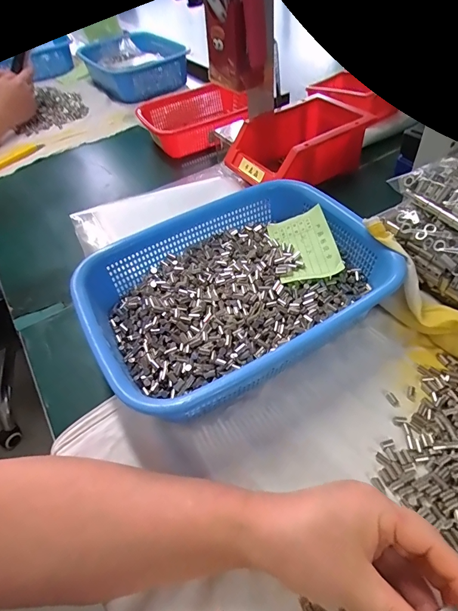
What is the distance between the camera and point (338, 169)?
0.52 m

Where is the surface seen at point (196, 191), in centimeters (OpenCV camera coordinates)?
(-4.8, -16.9, 54.1)

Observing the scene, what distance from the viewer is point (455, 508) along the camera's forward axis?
26.4cm

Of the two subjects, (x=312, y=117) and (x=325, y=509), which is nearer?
(x=325, y=509)

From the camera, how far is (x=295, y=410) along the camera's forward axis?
0.32 meters

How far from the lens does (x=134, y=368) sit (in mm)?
333

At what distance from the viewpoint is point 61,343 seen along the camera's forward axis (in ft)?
1.28

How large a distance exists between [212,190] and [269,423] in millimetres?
371

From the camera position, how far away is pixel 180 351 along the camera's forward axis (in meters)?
0.33

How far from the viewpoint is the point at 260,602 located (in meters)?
0.24

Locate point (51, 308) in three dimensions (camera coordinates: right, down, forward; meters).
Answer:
(-0.210, 0.003, 0.433)

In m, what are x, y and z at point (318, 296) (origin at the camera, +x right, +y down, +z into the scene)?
(0.088, -0.008, 0.359)

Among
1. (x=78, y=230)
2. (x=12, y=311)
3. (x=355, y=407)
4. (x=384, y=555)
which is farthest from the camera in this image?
(x=78, y=230)

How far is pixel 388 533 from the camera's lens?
20.8 cm

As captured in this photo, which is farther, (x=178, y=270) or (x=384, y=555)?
(x=178, y=270)

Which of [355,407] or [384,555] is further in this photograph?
[355,407]

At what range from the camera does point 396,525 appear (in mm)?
209

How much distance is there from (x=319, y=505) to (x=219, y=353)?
14.1 centimetres

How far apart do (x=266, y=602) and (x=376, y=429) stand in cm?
15.1

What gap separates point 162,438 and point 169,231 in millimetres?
218

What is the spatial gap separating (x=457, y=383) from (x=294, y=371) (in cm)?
14.2

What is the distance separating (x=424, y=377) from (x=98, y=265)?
1.090ft

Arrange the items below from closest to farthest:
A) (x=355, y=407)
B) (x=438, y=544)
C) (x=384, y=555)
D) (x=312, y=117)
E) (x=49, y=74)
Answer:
1. (x=438, y=544)
2. (x=384, y=555)
3. (x=355, y=407)
4. (x=312, y=117)
5. (x=49, y=74)
